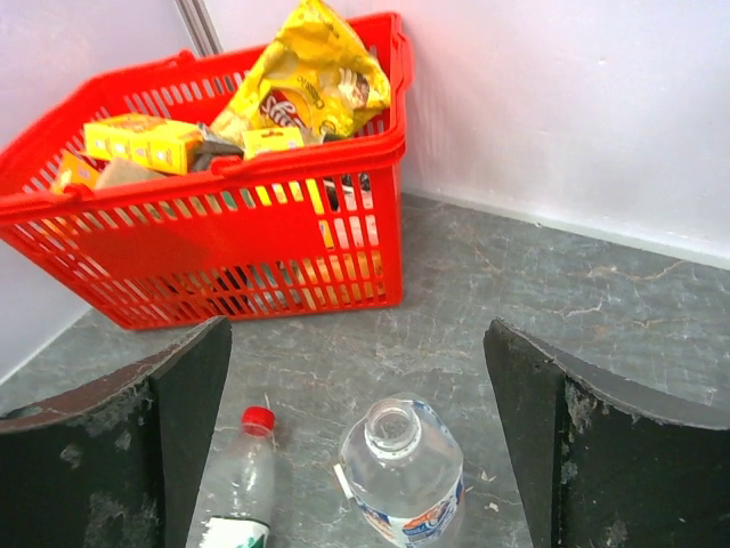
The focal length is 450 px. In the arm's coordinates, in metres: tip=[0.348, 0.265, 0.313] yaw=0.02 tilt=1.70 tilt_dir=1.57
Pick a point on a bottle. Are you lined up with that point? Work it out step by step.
Bottle: at (402, 459)
Spot straight below the gripper: (410, 491)
Gap right in the image ~ -0.002 m
Gap up in the image ~ 0.012 m
Image right, in the arm's axes = (cos(yaw), sin(yaw)) = (cos(0.02), sin(0.02)) = (1.000, 0.020)
Image up, in the arm's axes = (-sin(yaw), cos(yaw)) = (-0.020, 1.000)
Move = gap right * image right + gap up * image up = -0.002 * (1.000, 0.020) + 0.012 * (-0.020, 1.000) = (-0.002, 0.012) m
New position = tip + move = (0.348, 0.265) + (-0.002, 0.012) = (0.346, 0.277) m
Length of the move = sqrt((-0.002)**2 + 0.012**2) = 0.012 m
Lined up (within 0.02 m)? 0.012 < 0.02, so yes
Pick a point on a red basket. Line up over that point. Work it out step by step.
Red basket: at (226, 240)
Spot straight below the gripper: (410, 491)
Gap right in the image ~ -0.161 m
Gap up in the image ~ 0.252 m
Image right, in the arm's axes = (cos(yaw), sin(yaw)) = (cos(0.02), sin(0.02)) = (1.000, 0.020)
Image up, in the arm's axes = (-sin(yaw), cos(yaw)) = (-0.020, 1.000)
Move = gap right * image right + gap up * image up = -0.161 * (1.000, 0.020) + 0.252 * (-0.020, 1.000) = (-0.166, 0.249) m
New position = tip + move = (0.348, 0.265) + (-0.166, 0.249) = (0.182, 0.514) m
Length of the move = sqrt((-0.166)**2 + 0.249**2) = 0.299 m
Lined up already (within 0.02 m)? 0.299 >= 0.02, so no
